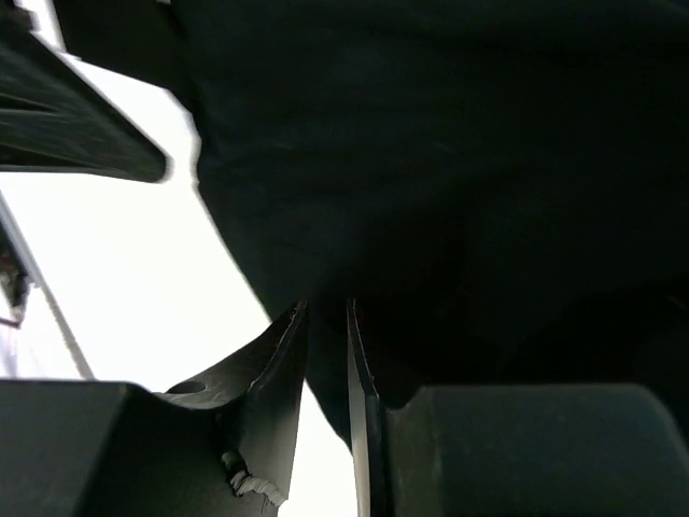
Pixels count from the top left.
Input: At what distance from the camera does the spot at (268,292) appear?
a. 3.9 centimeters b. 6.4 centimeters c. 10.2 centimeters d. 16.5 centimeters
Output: d. 16.5 centimeters
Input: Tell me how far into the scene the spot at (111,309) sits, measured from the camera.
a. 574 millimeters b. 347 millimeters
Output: b. 347 millimeters
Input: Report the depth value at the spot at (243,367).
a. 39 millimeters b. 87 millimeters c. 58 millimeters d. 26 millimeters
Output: b. 87 millimeters
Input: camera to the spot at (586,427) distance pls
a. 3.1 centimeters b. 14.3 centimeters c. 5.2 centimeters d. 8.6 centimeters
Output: a. 3.1 centimeters
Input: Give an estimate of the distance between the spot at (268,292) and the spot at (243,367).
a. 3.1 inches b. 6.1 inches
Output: a. 3.1 inches
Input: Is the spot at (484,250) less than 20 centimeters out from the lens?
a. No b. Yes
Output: b. Yes
